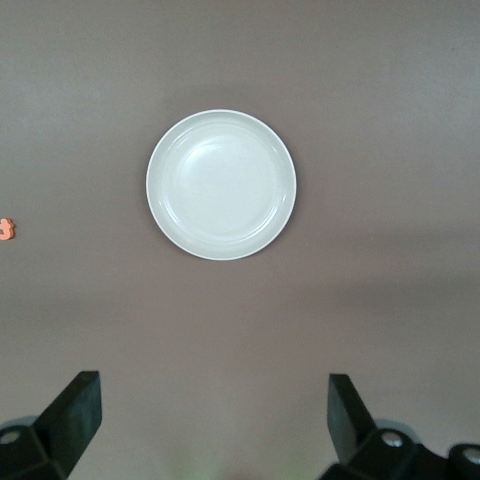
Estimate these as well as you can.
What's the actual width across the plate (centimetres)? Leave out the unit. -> 20
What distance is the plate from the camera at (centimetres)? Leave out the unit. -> 53
